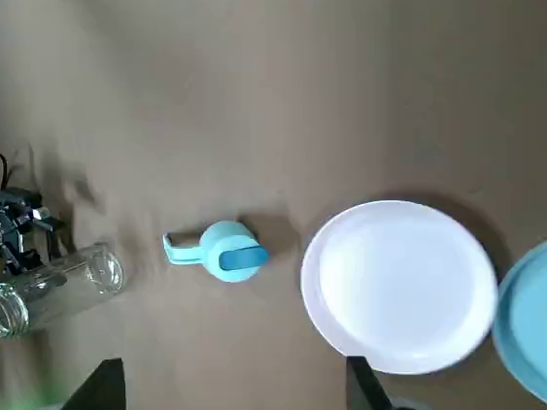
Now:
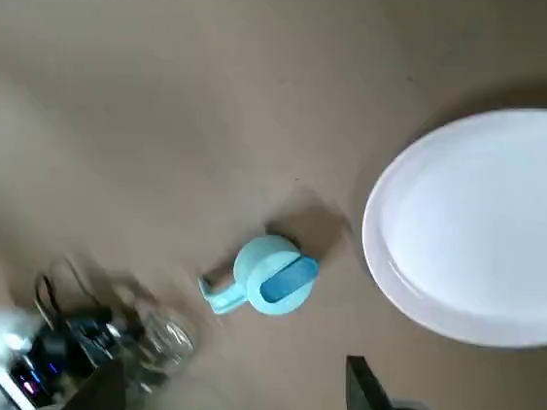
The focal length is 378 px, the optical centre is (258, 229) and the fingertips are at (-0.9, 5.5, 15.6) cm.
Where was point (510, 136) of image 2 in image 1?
[425, 225]
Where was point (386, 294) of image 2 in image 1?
[305, 303]
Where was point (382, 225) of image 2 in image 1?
[321, 253]
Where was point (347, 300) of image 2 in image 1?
[274, 297]
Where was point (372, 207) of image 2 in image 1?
[320, 236]
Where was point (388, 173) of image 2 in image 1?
[340, 216]
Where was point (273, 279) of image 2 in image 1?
[232, 253]
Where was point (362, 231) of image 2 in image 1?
[307, 251]
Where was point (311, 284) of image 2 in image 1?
[257, 268]
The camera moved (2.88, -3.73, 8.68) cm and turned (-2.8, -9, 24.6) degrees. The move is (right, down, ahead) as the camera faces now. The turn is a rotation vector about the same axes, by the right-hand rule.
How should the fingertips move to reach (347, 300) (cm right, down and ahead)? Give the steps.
Match in image 1: (274, 297)
Lens distortion: small
With the camera's turn undone = (274, 297) rotated by (2.8, 9, -24.6) degrees = (356, 254)
Disparity in y = 254 - 300 = -46 px
Pixels from centre = 254 - 229 = 25 px
Depth = (focal length · move down - pixels from centre · move ahead) / disparity = (378 · (-3.73) - 25 · 8.68) / (-46) = (-1409.94 - 217) / (-46) = -1626.94 / (-46) = 35.4 cm
Right of the camera ≈ 8.3 cm
Down from the camera ≈ 6.8 cm
Offset = (right, down, depth) - fingertips = (8.3, 6.8, 35.4) - (-0.9, 5.5, 15.6) = (9.2, 1.3, 19.8) cm
Between the fingers? no
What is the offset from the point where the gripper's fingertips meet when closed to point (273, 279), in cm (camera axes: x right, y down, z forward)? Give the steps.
Match in image 1: (232, 253)
Lens distortion: small
With the camera's turn undone = (232, 253) rotated by (2.8, 9, -24.6) degrees = (298, 231)
Disparity in y = 231 - 279 = -48 px
Pixels from centre = 231 - 229 = 2 px
Depth = (focal length · move down - pixels from centre · move ahead) / disparity = (378 · (-3.73) - 2 · 8.68) / (-48) = (-1409.94 - 17.36) / (-48) = -1427.3 / (-48) = 29.7 cm
Right of the camera = (x - centre x) · depth / focal length = (273 - 258) · 29.7 / 378 = 1.2 cm
Down from the camera = (y - centre y) · depth / focal length = (279 - 229) · 29.7 / 378 = 3.9 cm
Offset = (right, down, depth) - fingertips = (1.2, 3.9, 29.7) - (-0.9, 5.5, 15.6) = (2.1, -1.6, 14.1) cm
Between the fingers? no
